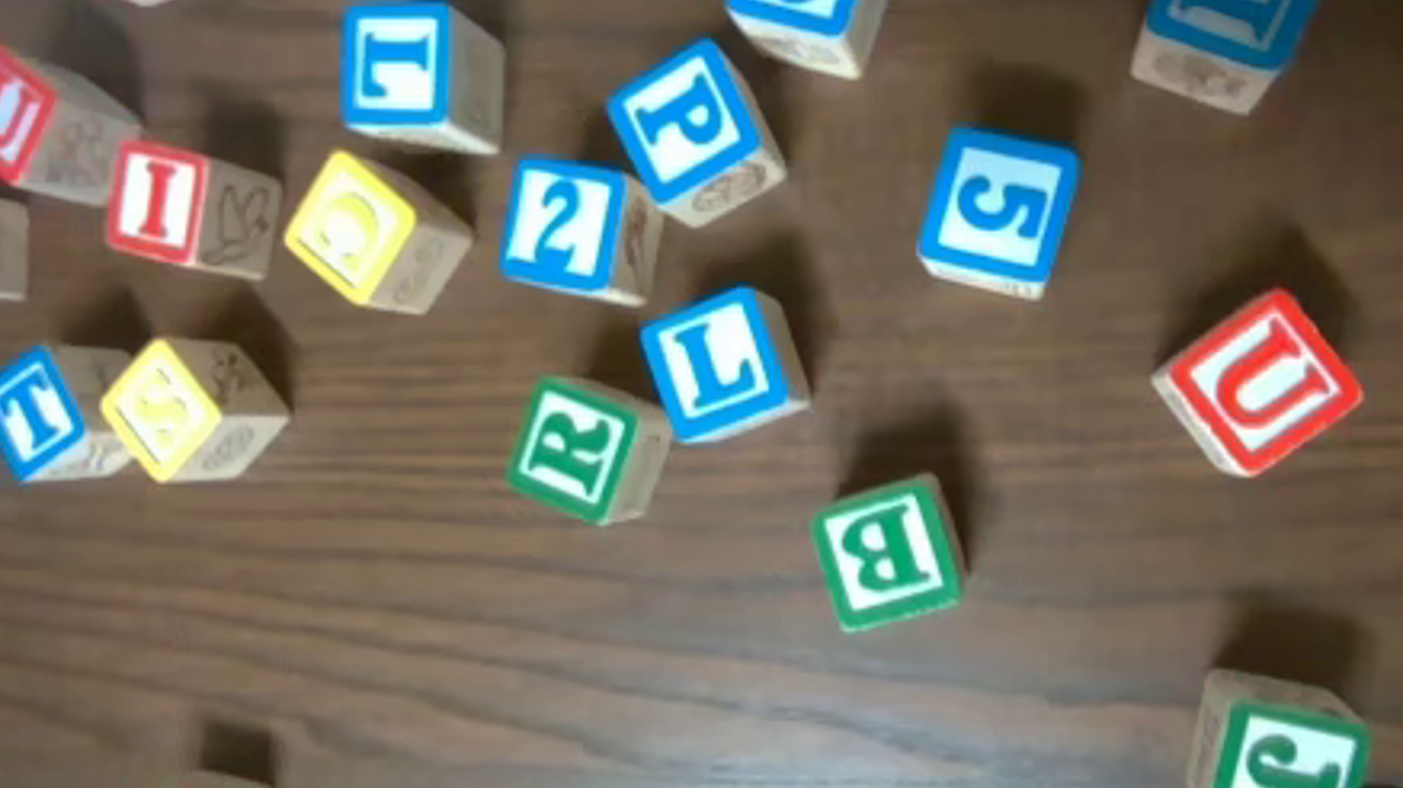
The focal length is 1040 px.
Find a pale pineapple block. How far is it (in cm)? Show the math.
Position in the image: (193, 405)
Edge pixels: (142, 461), (246, 357)
Size in the image = √((246 - 142)² + (461 - 357)²) = 147 px
Actual size ≈ 4.1 cm
Depth = focal length × actual size / size in the image = 1040 × 4.1 / 147 = 29.0 cm
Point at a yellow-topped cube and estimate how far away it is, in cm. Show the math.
Position in the image: (379, 238)
Edge pixels: (340, 290), (412, 183)
Size in the image = √((412 - 340)² + (290 - 183)²) = 129 px
Actual size ≈ 3.3 cm
Depth = focal length × actual size / size in the image = 1040 × 3.3 / 129 = 26.6 cm
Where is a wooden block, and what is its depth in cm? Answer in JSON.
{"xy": [1282, 741], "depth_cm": 23.0}
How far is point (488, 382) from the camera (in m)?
0.30
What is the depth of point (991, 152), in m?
0.23
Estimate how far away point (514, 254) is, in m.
0.26
